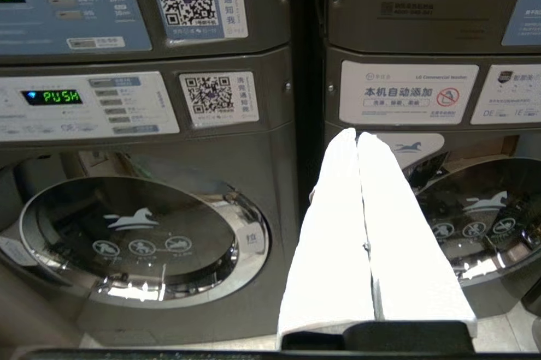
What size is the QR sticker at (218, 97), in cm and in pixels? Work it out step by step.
Actual size ~ 9.9 cm
Endpoints: (186, 101), (255, 93)
Size in the image = sqrt((255 - 186)**2 + (101 - 93)**2) = 69 px
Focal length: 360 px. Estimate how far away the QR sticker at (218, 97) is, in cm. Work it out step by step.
Distance = focal length * actual size / size in the image = 360 * 9.9 / 69 = 51.7 cm
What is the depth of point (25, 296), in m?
0.903
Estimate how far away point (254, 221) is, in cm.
73.9
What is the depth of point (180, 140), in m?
0.553
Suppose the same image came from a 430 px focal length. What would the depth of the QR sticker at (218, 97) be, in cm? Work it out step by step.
Distance = focal length * actual size / size in the image = 430 * 9.9 / 69 = 61.7 cm
